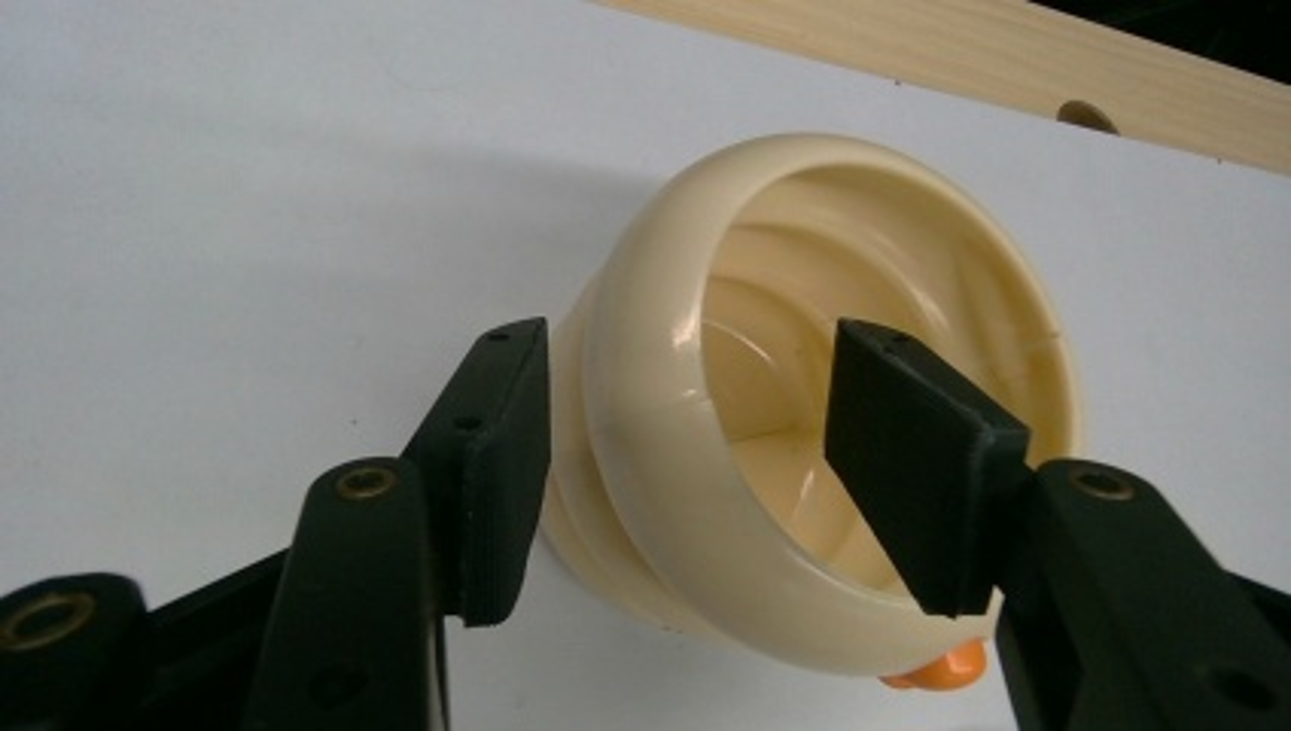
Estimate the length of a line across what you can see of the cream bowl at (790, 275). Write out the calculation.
True span ~ 9.6 cm
Edge pixels: (714, 634), (912, 159)
Span in the image = sqrt((912 - 714)**2 + (634 - 159)**2) = 515 px
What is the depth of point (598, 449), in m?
0.096
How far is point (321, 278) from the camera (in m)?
0.181
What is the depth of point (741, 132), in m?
0.244
